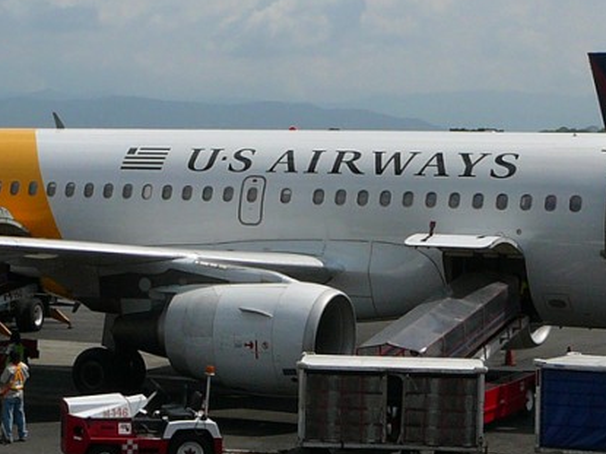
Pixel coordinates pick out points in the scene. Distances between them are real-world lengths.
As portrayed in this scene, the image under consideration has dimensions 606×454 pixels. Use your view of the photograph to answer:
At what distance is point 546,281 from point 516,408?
2.50 metres

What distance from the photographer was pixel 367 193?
90.1 feet

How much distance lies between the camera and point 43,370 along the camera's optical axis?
31.7 metres

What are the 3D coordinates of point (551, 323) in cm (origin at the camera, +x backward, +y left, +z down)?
(-2720, -474, 185)

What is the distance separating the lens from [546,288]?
2632cm

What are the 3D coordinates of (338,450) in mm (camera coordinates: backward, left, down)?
(-20928, -515, 3334)

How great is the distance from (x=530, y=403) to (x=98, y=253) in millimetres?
8681

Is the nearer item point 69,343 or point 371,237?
point 371,237

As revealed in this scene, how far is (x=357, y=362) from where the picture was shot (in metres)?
21.2

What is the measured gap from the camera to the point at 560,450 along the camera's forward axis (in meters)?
20.7

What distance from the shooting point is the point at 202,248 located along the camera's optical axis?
94.9ft

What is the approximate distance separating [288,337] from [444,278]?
444 centimetres

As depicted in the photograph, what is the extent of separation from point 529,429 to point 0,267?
11.1 meters

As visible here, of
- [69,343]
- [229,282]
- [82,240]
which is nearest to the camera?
[229,282]

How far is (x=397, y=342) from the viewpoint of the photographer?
910 inches

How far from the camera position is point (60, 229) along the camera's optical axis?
3089 centimetres

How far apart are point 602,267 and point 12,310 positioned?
11936 mm

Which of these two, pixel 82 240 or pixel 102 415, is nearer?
pixel 102 415

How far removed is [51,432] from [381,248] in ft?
24.2

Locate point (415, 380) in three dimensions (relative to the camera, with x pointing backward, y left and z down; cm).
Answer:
(-2081, -165, 227)

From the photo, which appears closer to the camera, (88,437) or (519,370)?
(88,437)

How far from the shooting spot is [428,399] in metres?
20.8

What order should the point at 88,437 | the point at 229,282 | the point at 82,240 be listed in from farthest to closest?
the point at 82,240 → the point at 229,282 → the point at 88,437
